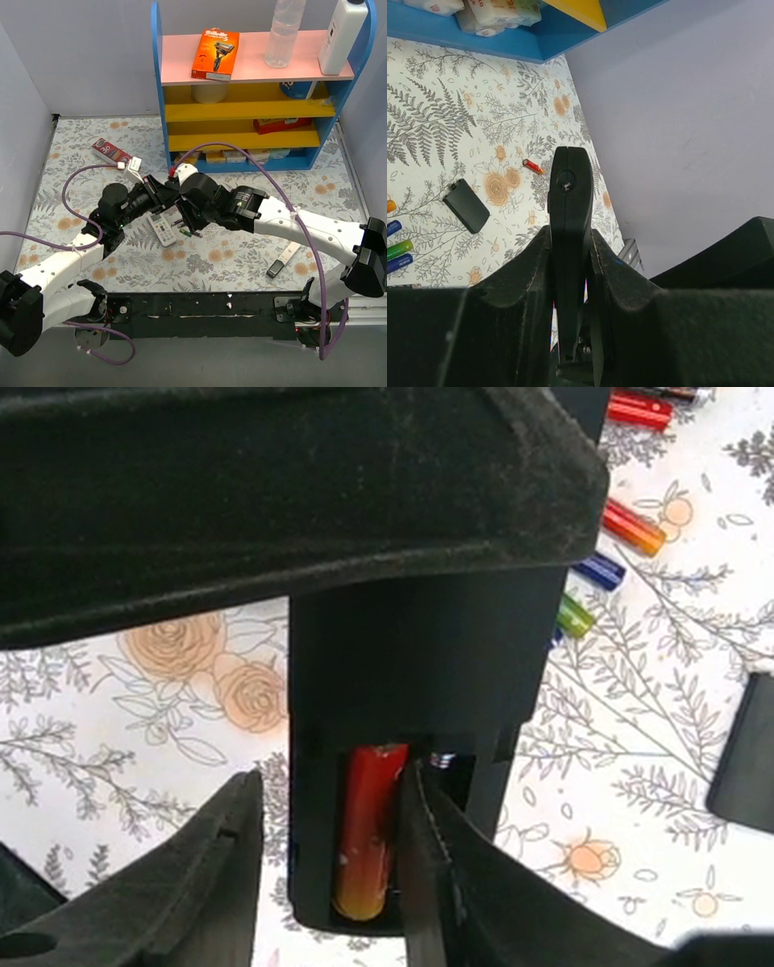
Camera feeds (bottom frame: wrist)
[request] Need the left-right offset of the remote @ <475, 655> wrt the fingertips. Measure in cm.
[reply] Looks like 2 centimeters right.
